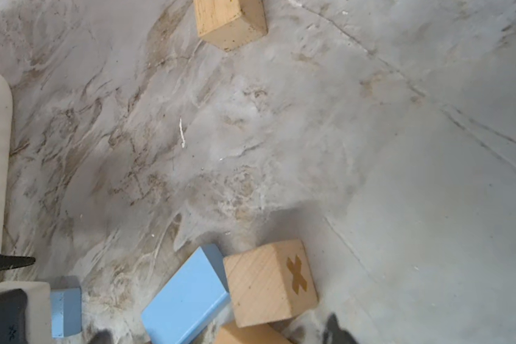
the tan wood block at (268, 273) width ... 4 cm.
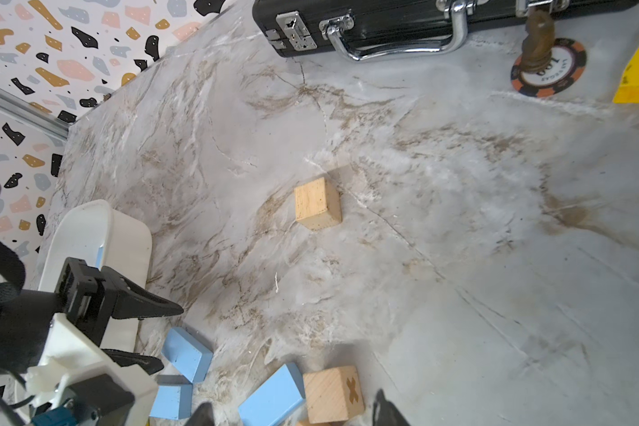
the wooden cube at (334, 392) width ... 4 cm.
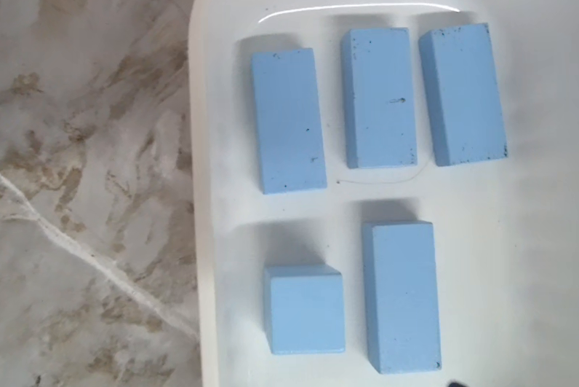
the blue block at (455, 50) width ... 3 cm.
